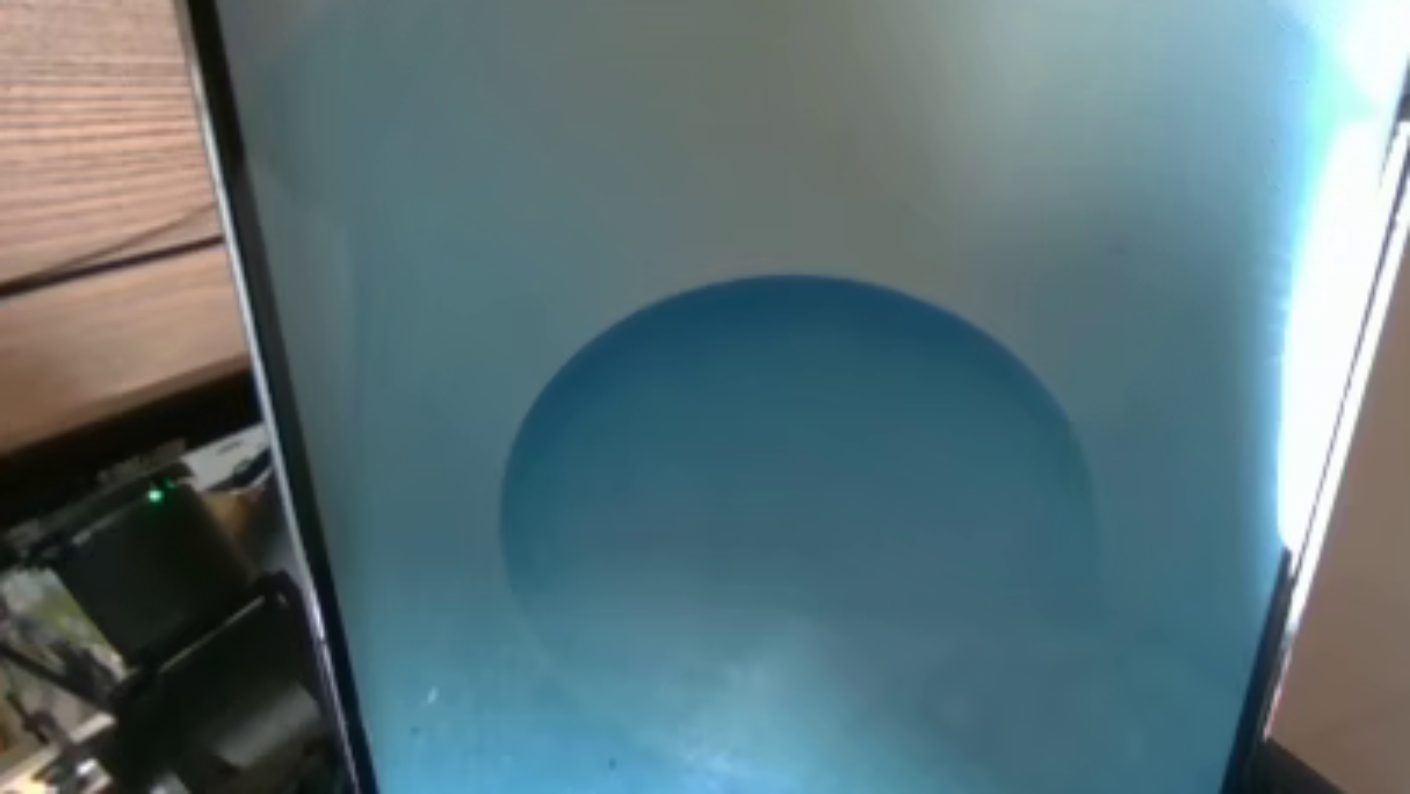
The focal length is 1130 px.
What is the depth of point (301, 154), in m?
0.067
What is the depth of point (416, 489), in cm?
7.7
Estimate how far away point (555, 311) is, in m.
0.072
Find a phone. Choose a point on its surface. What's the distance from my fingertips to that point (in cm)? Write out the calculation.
Where the fingertips would meet: at (781, 782), depth ≈ 9.5 cm
Phone: at (816, 137), depth ≈ 6.7 cm
Ahead = object depth − fingertip depth = 6.7 − 9.5 = -2.8 cm
Right of the fingertips ≈ 0.2 cm
Down from the fingertips ≈ -4.8 cm
Total distance = √(ahead² + right² + down²) = √((-2.8)² + 0.2² + (-4.8)²) = 5.6 cm
